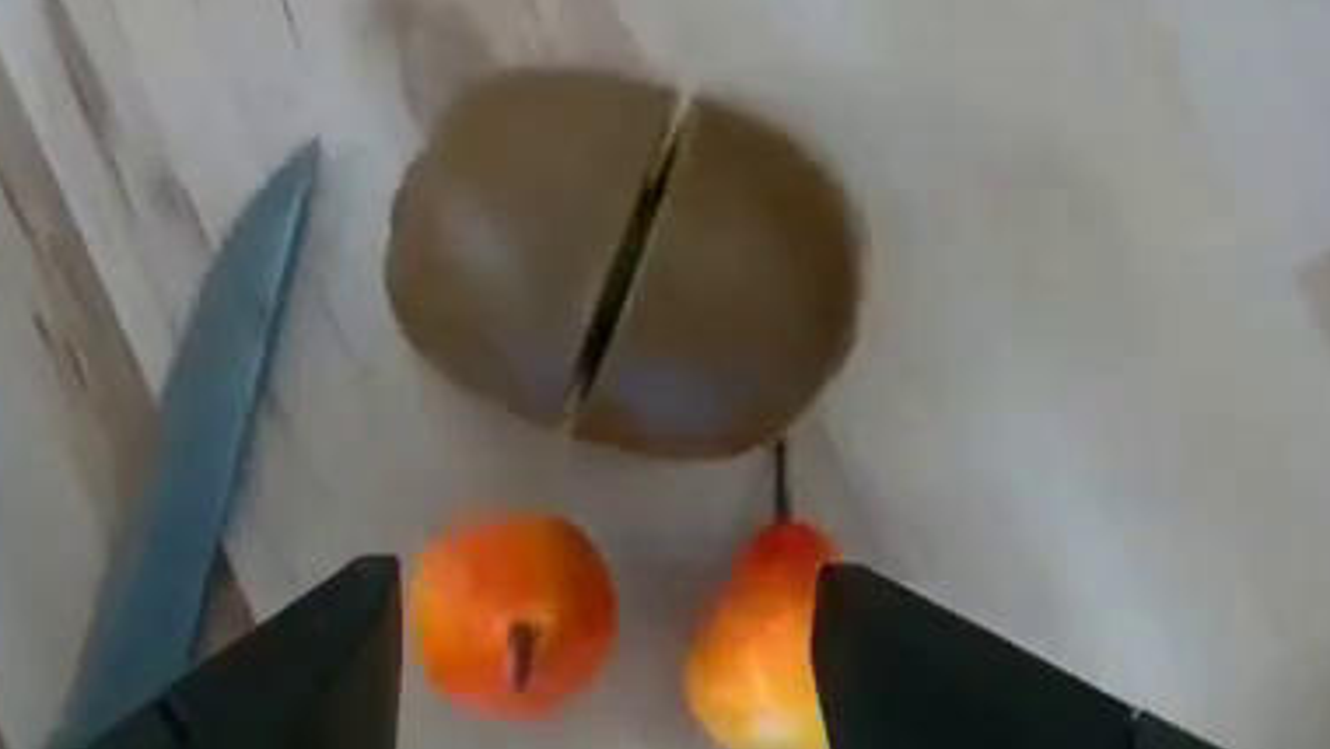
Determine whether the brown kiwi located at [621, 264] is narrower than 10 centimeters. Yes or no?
yes
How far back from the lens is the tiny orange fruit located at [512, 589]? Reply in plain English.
That's 15.7 centimeters.
